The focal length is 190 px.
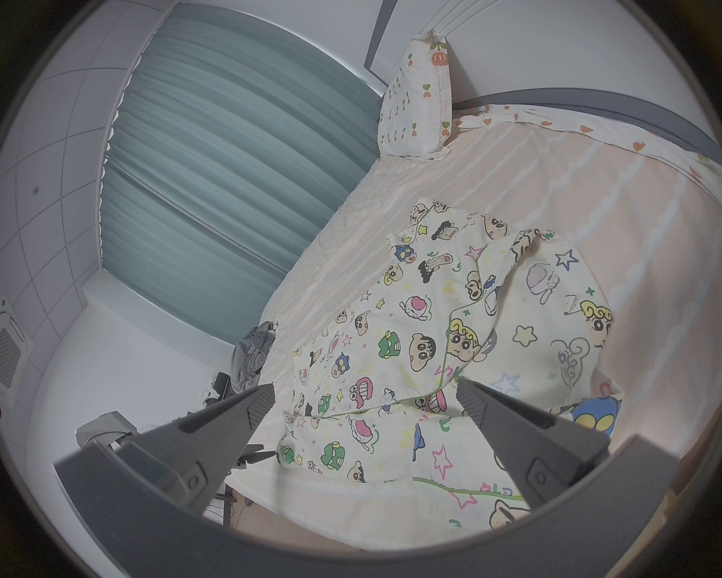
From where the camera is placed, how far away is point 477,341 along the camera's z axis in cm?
18.4

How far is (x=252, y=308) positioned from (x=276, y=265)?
2.191 ft

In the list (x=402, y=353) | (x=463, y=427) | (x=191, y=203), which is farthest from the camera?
(x=191, y=203)

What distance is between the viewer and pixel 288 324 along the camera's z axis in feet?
2.688

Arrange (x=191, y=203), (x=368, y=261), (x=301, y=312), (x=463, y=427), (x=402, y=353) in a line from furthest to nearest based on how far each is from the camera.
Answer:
1. (x=191, y=203)
2. (x=301, y=312)
3. (x=368, y=261)
4. (x=402, y=353)
5. (x=463, y=427)

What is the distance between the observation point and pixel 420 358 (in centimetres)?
23.6

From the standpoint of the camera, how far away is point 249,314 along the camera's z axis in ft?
6.857

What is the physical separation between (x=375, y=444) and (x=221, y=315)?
253.5 cm

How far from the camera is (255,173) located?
1259 mm

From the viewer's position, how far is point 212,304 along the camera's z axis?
195.8 centimetres

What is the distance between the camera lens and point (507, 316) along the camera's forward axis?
0.173 m

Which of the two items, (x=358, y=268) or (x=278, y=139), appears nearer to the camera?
(x=358, y=268)

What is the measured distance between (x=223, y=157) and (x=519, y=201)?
5.968 ft

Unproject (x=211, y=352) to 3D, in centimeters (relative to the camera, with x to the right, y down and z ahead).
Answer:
(-201.0, 84.9, 215.4)

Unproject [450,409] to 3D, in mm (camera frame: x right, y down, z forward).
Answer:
(92, 123, 168)

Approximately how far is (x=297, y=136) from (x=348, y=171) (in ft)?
1.518

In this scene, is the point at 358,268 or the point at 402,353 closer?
the point at 402,353

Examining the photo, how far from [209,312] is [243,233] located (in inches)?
48.39

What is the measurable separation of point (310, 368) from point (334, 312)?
0.502 ft

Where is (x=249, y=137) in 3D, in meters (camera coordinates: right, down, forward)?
(-0.825, -1.124, 1.087)

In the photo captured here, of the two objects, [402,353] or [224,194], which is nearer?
[402,353]

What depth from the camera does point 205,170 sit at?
3.790 ft

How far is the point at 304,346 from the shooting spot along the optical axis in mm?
515
